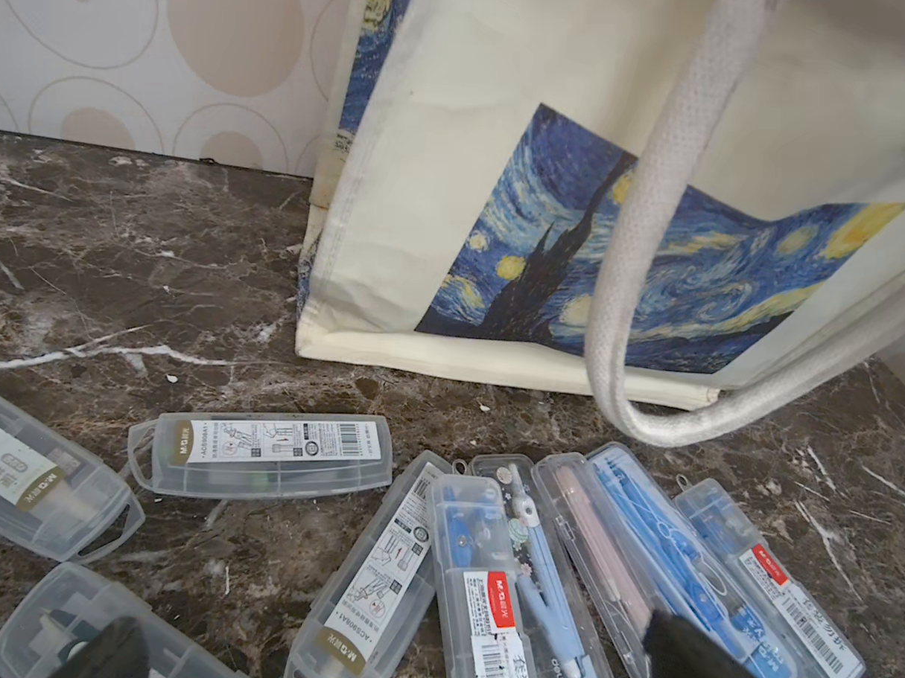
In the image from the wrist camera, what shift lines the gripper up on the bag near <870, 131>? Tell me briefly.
0.186 m right and 0.075 m up.
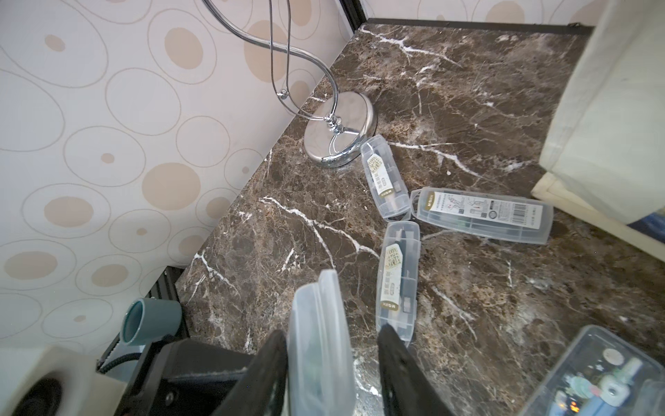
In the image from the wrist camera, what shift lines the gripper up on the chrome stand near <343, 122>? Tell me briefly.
0.017 m right and 0.029 m up.
